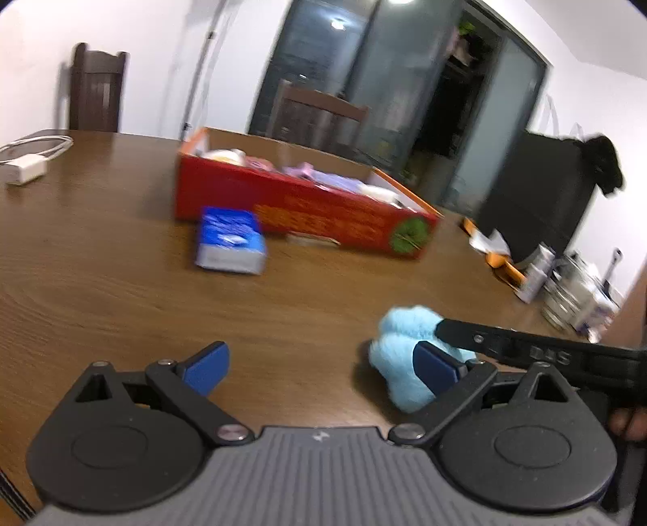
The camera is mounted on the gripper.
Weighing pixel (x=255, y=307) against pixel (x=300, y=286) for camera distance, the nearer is pixel (x=255, y=307).
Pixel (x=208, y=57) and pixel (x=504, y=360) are 200.8 centimeters apart.
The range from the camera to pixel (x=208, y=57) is 139.9 centimeters.
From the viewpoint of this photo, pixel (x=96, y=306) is 16.5 centimeters away.
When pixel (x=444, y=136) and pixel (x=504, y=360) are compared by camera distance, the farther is pixel (x=444, y=136).
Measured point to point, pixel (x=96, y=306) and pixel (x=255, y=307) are 12.0 centimeters apart.
